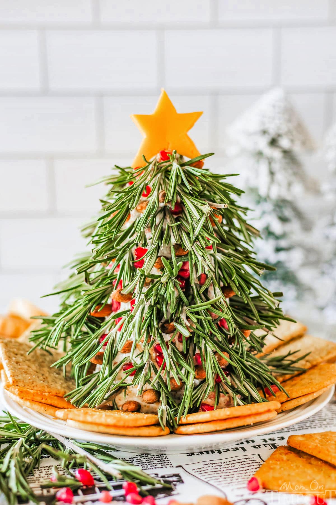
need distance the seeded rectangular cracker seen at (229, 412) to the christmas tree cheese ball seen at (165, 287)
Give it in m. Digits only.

0.076

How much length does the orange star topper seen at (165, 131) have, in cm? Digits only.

5.2

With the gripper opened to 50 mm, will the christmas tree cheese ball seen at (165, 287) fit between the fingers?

No

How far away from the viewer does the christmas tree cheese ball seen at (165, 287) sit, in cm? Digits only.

38.8

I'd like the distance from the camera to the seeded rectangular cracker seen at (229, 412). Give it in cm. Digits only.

36.5

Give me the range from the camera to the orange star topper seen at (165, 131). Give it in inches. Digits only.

16.6

